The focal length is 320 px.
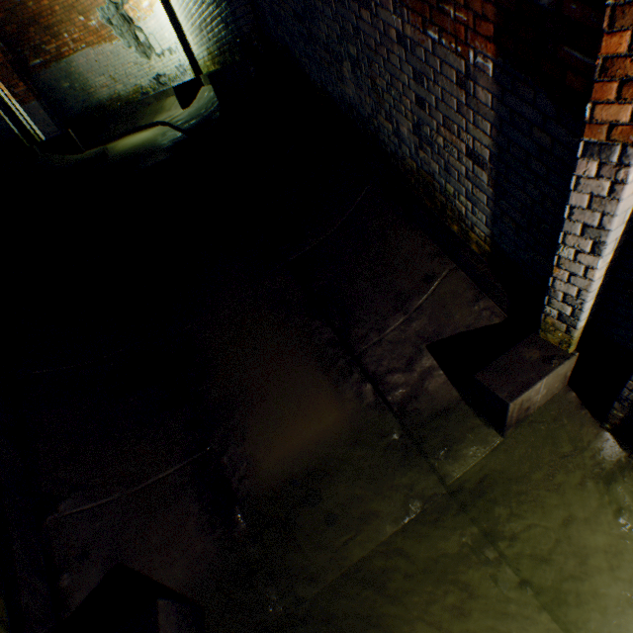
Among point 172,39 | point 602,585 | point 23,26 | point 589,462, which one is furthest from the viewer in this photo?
point 23,26

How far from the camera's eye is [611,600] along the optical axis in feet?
6.64

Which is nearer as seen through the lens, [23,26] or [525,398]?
[525,398]

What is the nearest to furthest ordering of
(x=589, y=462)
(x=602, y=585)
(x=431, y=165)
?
(x=602, y=585)
(x=589, y=462)
(x=431, y=165)

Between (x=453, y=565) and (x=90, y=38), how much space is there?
1538 centimetres

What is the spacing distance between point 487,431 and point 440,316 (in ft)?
3.74

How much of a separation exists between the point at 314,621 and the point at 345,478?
1042mm

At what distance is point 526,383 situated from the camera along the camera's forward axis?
241cm

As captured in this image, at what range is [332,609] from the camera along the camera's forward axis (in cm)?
250

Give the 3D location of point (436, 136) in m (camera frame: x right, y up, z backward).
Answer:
(1.05, 1.57, -2.77)

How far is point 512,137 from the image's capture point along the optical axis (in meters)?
2.19

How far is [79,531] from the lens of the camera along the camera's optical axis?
2574 mm

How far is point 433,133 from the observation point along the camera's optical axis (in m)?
2.78

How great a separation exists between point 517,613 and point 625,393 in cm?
169

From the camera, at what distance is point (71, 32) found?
32.1 feet

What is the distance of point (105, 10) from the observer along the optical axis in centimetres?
934

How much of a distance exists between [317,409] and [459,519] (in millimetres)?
1512

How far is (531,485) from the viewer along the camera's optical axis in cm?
255

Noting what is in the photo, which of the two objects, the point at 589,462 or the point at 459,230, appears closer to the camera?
the point at 589,462

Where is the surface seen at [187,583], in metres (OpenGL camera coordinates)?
(-1.04, -2.15, -2.55)

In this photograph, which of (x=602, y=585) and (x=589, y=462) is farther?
(x=589, y=462)

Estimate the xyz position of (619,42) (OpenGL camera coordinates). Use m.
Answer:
(1.28, 1.16, -1.34)

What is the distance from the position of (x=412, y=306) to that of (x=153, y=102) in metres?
12.3
